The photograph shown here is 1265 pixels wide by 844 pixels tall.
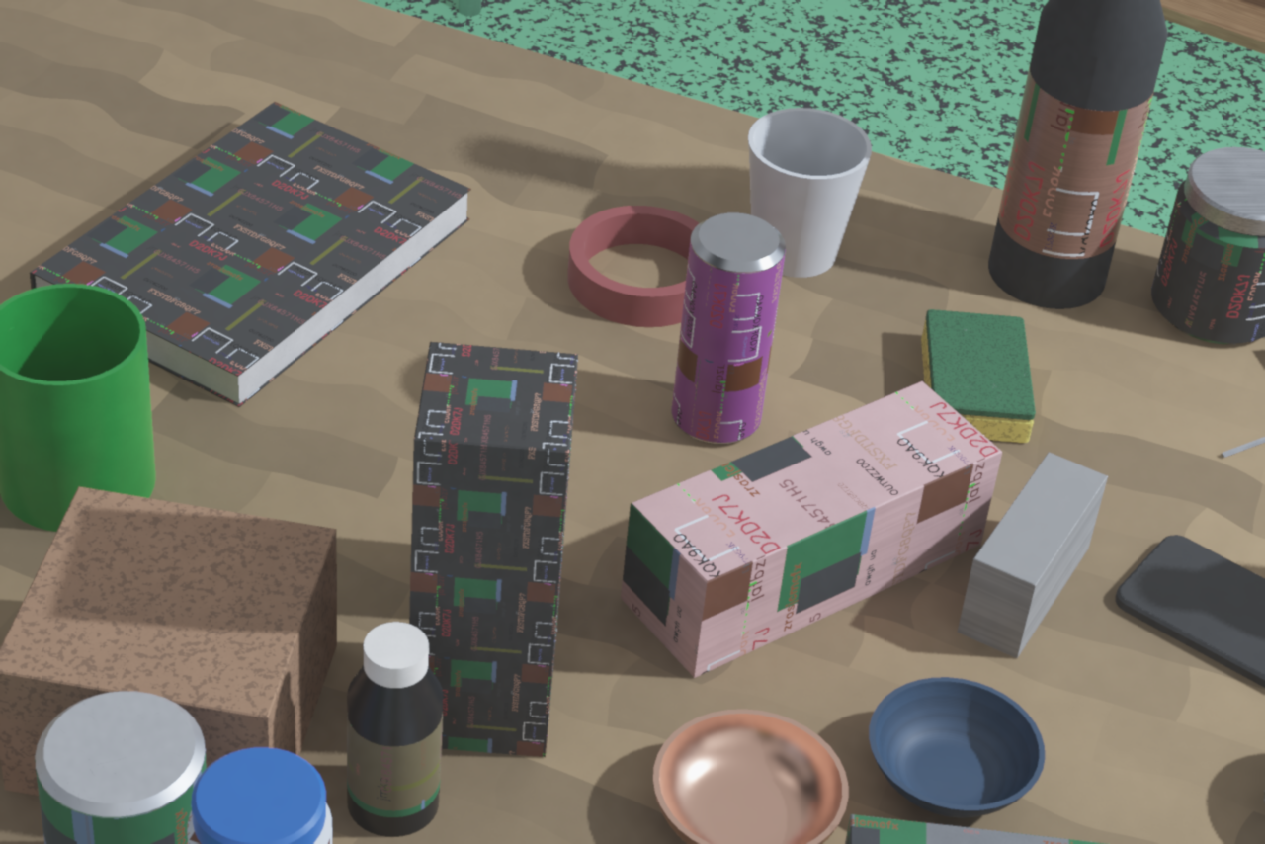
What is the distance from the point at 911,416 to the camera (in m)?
1.385

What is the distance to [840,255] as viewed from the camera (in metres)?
1.612

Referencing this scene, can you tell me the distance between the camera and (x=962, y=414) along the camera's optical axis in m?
1.471

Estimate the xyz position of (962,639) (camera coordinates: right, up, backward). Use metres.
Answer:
(0.178, -0.118, -1.358)

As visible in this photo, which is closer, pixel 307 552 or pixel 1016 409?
pixel 307 552

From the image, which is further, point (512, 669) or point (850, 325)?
point (850, 325)

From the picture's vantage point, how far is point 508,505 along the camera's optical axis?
45.65 inches

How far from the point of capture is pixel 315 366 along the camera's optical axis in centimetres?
149.1

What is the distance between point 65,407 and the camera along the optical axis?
1.311 meters

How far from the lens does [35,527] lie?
1370 millimetres

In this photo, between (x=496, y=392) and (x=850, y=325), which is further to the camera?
(x=850, y=325)

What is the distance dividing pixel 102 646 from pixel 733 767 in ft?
1.050

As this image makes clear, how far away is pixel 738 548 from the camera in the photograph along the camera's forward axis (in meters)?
1.295

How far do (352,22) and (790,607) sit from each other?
2.126 ft

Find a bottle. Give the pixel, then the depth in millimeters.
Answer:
[394, 734], 1178 millimeters

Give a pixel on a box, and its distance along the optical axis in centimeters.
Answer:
[172,624], 120.5 centimeters

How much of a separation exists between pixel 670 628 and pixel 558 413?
0.210 meters

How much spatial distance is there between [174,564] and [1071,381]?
0.583 meters

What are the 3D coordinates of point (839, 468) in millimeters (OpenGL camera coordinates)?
(111, -25, -1348)
